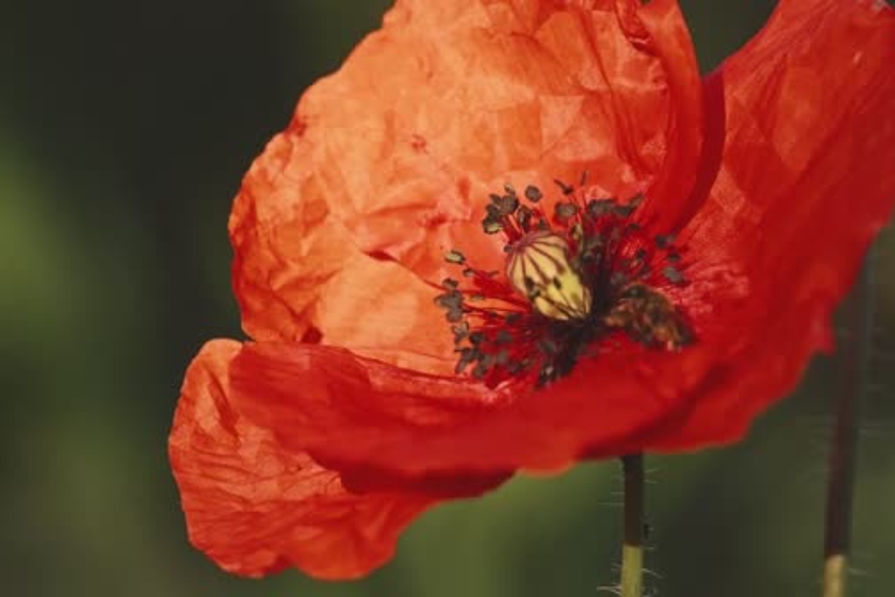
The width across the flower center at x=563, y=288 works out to 22 mm.
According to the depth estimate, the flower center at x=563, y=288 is 199 mm from the camera.
